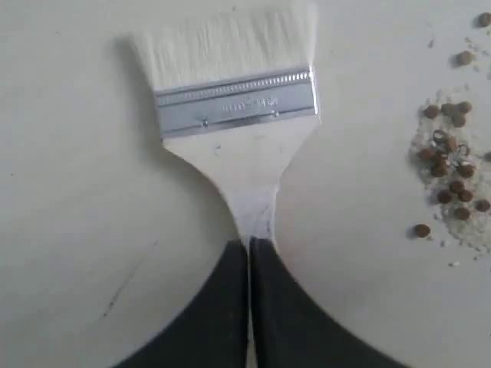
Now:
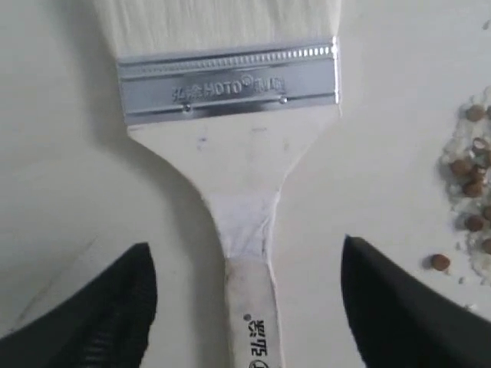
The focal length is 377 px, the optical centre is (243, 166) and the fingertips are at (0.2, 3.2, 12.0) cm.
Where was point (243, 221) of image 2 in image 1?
[251, 208]
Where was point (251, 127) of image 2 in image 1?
[253, 135]
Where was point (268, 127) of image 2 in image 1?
[266, 135]
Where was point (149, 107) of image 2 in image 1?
[178, 125]
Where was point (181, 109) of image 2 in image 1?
[201, 125]
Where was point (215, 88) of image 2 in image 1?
[225, 108]
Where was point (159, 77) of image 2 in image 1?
[184, 103]
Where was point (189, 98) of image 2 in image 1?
[206, 116]
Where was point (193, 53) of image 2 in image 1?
[208, 83]
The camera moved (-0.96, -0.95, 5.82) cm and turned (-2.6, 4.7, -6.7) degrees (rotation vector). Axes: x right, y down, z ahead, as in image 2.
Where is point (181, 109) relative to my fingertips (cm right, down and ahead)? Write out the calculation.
Match in image 1: (201, 125)
Lens distortion: small
Corrected for the turn = (201, 125) rotated by (2.6, -4.7, 6.7) degrees = (175, 100)
Disparity in y = 100 − 109 = -9 px, too small to triangulate
Depth ≈ 16.3 cm
Right of the camera = (x − centre x) × depth / focal length = (181 − 243) × 16.3 / 377 = -2.7 cm
Down from the camera = (y − centre y) × depth / focal length = (109 − 166) × 16.3 / 377 = -2.5 cm
From the fingertips = (right, down, depth) − fingertips = (-2.7, -2.5, 16.3) − (0.2, 3.2, 12.0) = (-2.9, -5.7, 4.3) cm
Between the fingers? no
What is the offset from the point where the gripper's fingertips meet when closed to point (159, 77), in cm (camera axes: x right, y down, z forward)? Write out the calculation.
Match in image 1: (184, 103)
Lens distortion: small
Corrected for the turn = (184, 103) rotated by (2.6, -4.7, 6.7) degrees = (160, 76)
Disparity in x = 160 − 159 = 1 px, too small to triangulate
Depth ≈ 16.1 cm
Right of the camera = (x − centre x) × depth / focal length = (159 − 243) × 16.1 / 377 = -3.6 cm
Down from the camera = (y − centre y) × depth / focal length = (77 − 166) × 16.1 / 377 = -3.8 cm
From the fingertips = (right, down, depth) − fingertips = (-3.6, -3.8, 16.1) − (0.2, 3.2, 12.0) = (-3.8, -7.0, 4.1) cm
Between the fingers? no
